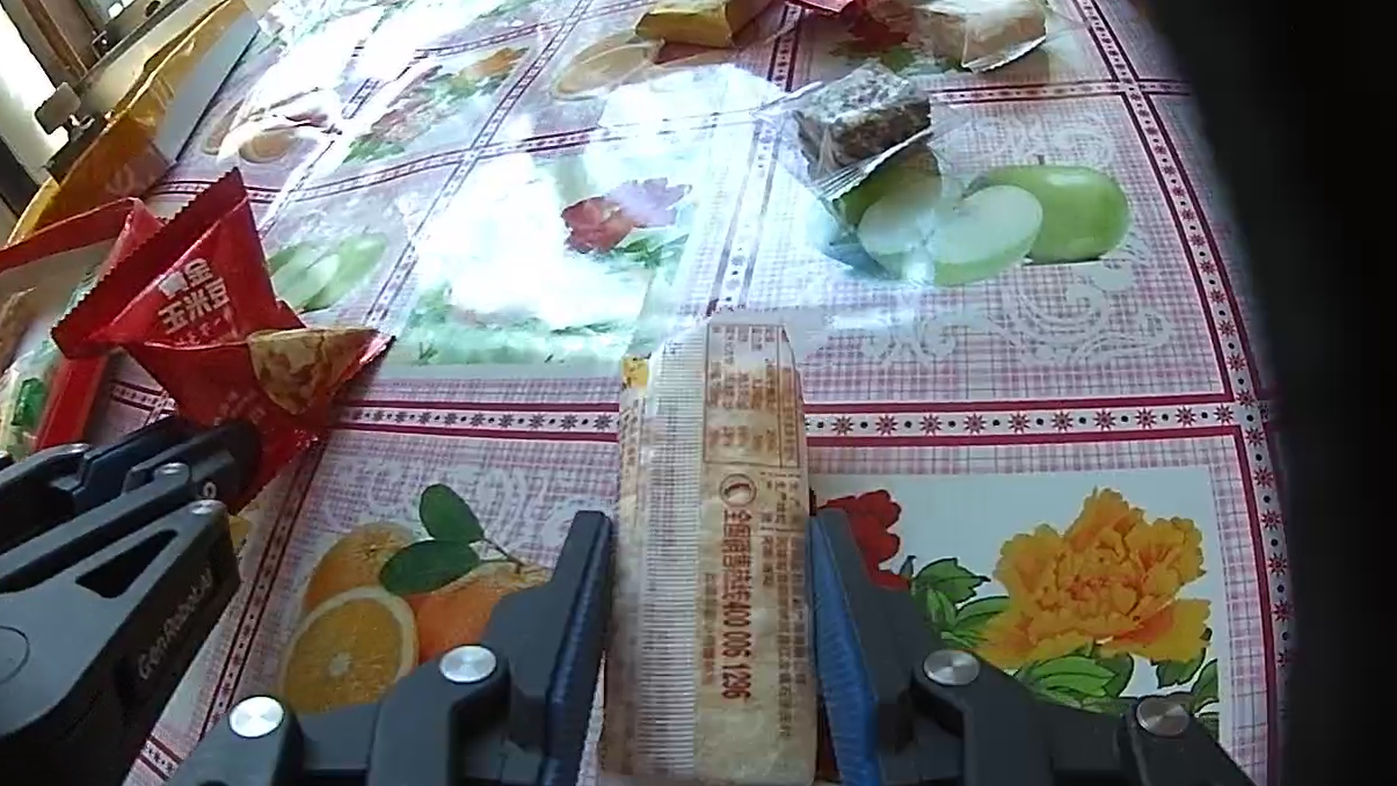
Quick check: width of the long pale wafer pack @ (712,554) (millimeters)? I'd say 29 millimeters.
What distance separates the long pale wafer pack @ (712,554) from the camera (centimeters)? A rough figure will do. Roughly 11 centimeters from the viewpoint.
